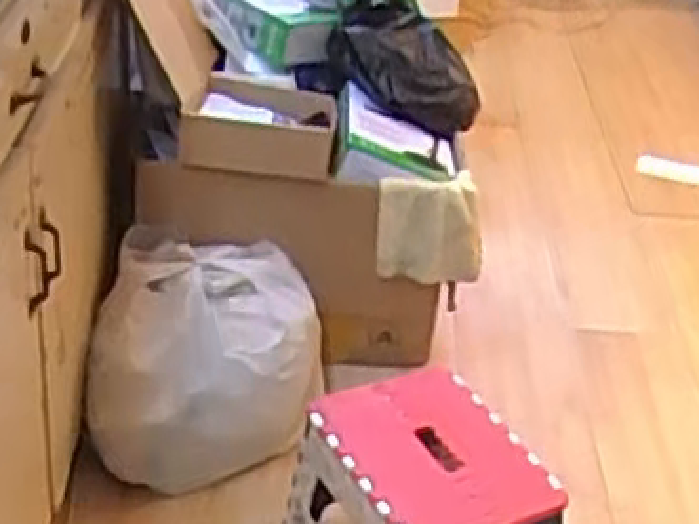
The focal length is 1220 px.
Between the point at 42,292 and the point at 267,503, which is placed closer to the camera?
the point at 42,292

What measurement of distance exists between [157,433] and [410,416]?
321 millimetres

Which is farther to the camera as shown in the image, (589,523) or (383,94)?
(383,94)

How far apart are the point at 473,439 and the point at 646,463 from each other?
1.270 feet

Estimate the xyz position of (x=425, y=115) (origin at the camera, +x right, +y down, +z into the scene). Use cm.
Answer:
(11.3, -21.8, 179.9)

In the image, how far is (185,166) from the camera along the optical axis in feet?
5.46

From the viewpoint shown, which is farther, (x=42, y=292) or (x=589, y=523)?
(x=589, y=523)

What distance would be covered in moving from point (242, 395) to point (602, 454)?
50.0 cm

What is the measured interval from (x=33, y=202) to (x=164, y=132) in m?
0.54

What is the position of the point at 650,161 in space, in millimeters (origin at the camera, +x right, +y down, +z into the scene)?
(613, -206, 2447)

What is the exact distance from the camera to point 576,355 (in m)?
1.94

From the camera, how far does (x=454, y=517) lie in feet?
4.21

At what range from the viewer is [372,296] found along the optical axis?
176.3 cm

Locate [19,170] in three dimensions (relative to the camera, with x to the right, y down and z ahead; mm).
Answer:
(-324, -90, 1214)

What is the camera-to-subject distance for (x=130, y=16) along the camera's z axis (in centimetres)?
175.3

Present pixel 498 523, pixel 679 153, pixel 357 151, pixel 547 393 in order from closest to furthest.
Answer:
pixel 498 523 → pixel 357 151 → pixel 547 393 → pixel 679 153

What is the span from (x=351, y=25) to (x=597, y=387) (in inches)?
26.09

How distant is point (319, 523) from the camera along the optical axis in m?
1.52

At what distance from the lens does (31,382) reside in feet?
4.52

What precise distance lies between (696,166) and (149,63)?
113.4cm

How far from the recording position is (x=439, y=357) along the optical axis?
1798mm

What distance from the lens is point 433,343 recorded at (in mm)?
1818

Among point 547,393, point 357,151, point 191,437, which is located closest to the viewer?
point 191,437
